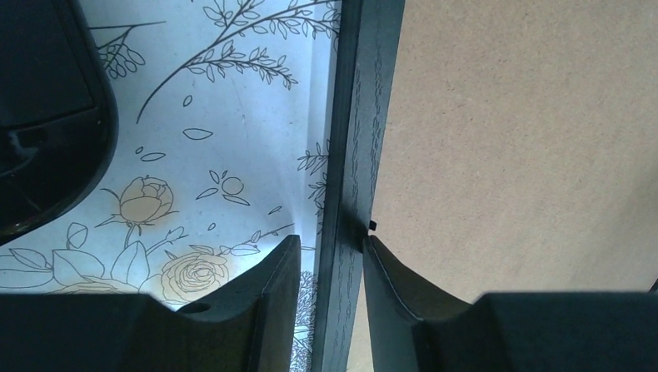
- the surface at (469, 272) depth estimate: 199 millimeters
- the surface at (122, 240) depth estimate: 128 millimeters
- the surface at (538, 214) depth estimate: 197 millimeters
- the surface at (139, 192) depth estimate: 123 millimeters
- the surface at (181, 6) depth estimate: 102 millimeters
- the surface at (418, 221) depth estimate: 166 millimeters
